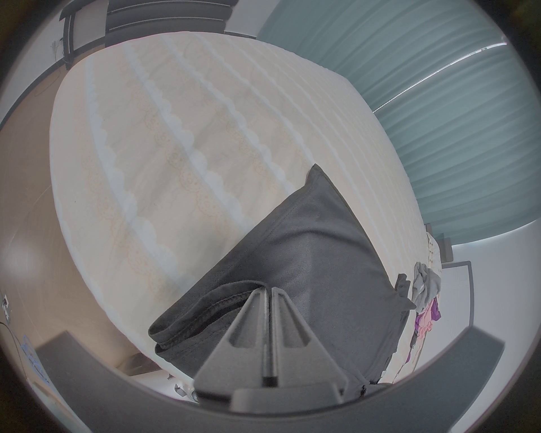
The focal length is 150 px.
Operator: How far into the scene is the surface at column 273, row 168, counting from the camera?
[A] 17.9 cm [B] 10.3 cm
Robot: [A]
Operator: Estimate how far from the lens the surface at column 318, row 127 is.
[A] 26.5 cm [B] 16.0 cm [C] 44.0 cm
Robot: [A]
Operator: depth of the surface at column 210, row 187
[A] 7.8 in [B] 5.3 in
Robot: [B]
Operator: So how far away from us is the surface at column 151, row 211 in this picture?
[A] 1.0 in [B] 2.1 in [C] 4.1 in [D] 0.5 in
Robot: [C]
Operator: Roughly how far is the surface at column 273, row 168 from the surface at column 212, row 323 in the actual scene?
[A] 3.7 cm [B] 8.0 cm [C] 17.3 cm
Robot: [C]
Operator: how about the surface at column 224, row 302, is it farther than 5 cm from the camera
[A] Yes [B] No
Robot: [A]
